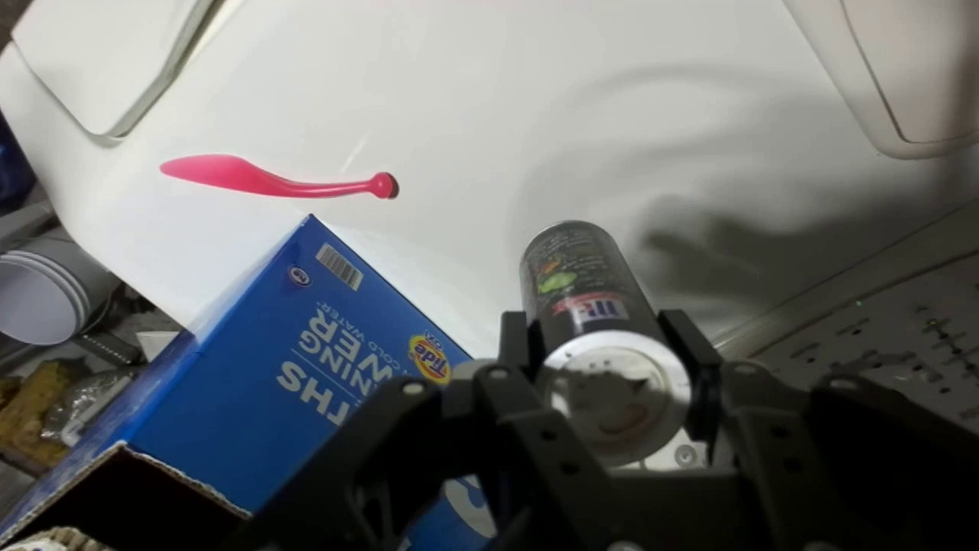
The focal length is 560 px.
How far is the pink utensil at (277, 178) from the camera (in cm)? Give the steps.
Actual size ≈ 19.4 cm
Edge pixels: (161, 165), (398, 192)
Apparent size = √((398 - 161)² + (192 - 165)²) = 239 px
Depth = focal length · actual size / apparent size = 560 · 19.4 / 239 = 45.5 cm
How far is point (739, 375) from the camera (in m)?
0.13
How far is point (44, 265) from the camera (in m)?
1.14
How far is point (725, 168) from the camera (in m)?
0.40
